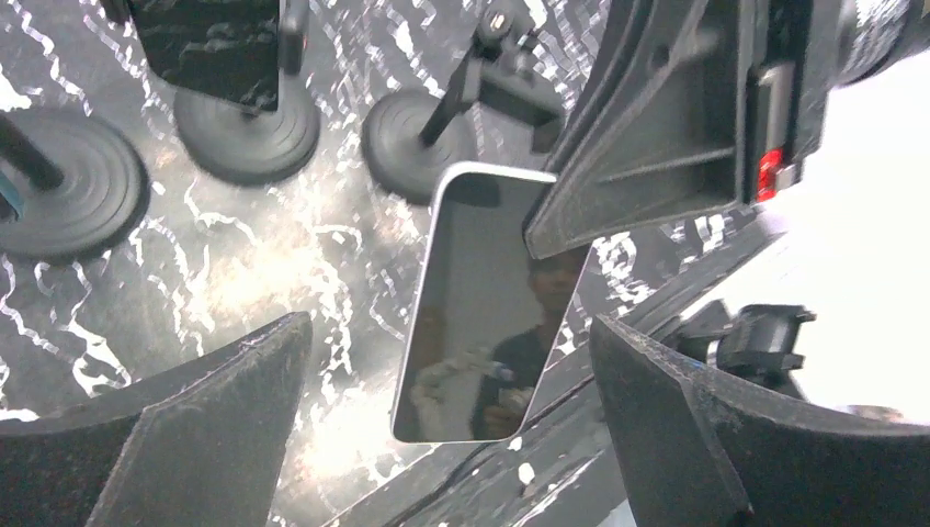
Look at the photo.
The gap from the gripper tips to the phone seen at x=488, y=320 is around 6.1 cm.
